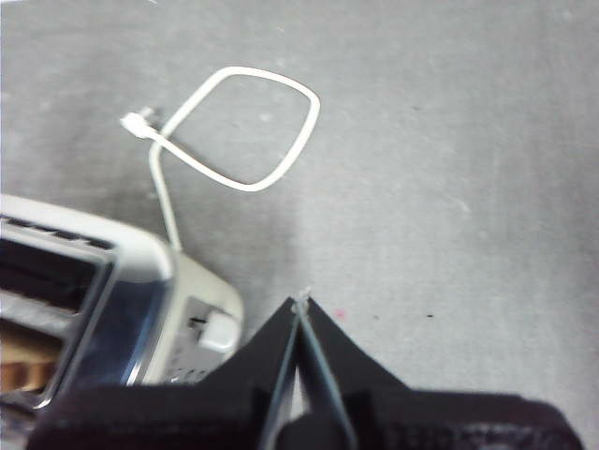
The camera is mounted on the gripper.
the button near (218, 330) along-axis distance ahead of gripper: 139mm
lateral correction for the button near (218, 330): left
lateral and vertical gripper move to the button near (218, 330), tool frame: 63mm to the left / 108mm down
